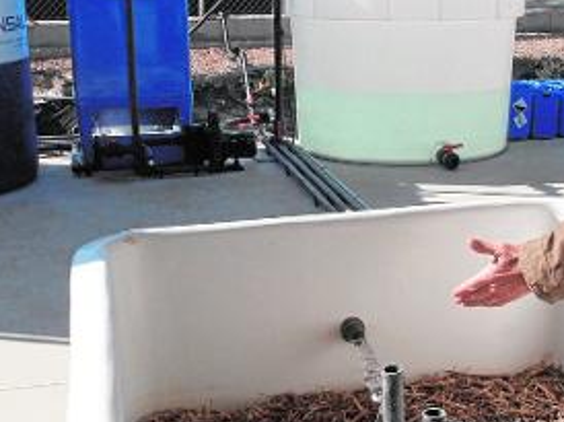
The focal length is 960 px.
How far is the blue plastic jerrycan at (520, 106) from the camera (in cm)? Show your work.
Opposite edges: (523, 80), (518, 140)
Real span ≈ 39.2 cm
Span in the image = √((523 − 518)² + (140 − 80)²) = 60 px
Depth = focal length × real span ÷ span in the image = 960 × 39.2 ÷ 60 = 627.2 cm
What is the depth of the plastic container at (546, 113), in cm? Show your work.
Opposite edges: (546, 80), (544, 139)
Real span ≈ 38.5 cm
Span in the image = √((546 − 544)² + (139 − 80)²) = 59 px
Depth = focal length × real span ÷ span in the image = 960 × 38.5 ÷ 59 = 626.4 cm
